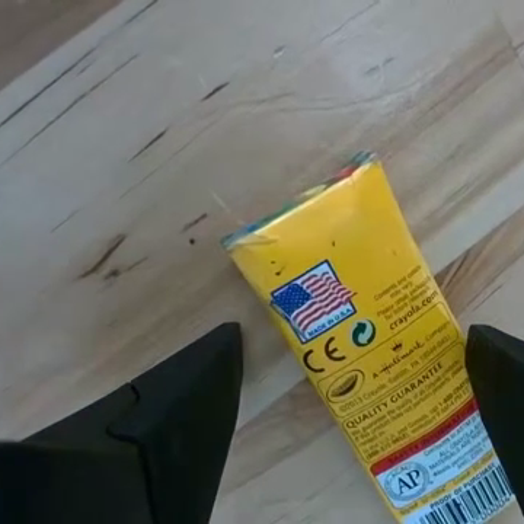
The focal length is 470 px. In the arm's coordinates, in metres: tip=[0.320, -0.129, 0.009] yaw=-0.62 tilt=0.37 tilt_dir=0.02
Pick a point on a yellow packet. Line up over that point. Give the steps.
Yellow packet: at (382, 363)
Where the gripper would land: (352, 348)
Error right in the picture ≈ 0.000 m
Error up in the picture ≈ 0.001 m
Picture right, in the arm's axes = (cos(yaw), sin(yaw)) = (cos(-0.62), sin(-0.62)) = (0.814, -0.581)
Picture up, in the arm's axes = (-sin(yaw), cos(yaw)) = (0.581, 0.814)
Move = error right × picture right + error up × picture up = 0.000 × (0.814, -0.581) + 0.001 × (0.581, 0.814) = (0.001, 0.001) m
New position = tip + move = (0.320, -0.129) + (0.001, 0.001) = (0.321, -0.128) m
Length of the move = √(0.001² + 0.001²) = 0.001 m
Lined up before moving (within 0.02 m)? 0.001 < 0.02, so yes
